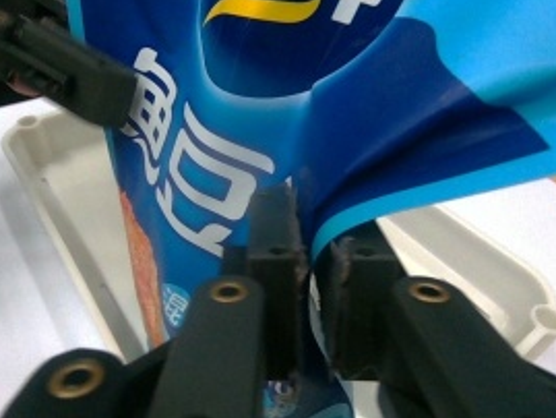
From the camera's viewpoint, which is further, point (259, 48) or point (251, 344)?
point (259, 48)

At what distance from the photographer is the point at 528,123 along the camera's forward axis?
0.235ft

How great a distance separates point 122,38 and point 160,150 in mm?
37

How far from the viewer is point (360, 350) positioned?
0.263ft

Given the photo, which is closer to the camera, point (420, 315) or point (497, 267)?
point (420, 315)

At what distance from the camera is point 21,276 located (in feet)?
0.879

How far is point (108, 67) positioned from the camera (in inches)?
5.23

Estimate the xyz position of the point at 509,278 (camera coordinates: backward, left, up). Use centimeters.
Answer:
(-25.5, -12.8, -3.8)

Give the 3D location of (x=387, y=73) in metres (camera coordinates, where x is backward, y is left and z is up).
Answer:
(-0.085, -0.021, 0.026)

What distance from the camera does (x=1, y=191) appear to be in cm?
31.8

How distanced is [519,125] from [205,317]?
0.188ft

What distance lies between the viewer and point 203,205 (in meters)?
0.131

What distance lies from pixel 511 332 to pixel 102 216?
26.5cm

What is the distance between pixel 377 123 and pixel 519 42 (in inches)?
1.04

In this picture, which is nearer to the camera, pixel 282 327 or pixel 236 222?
pixel 282 327

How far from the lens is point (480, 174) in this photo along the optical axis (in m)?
0.075

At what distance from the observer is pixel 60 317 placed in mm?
250
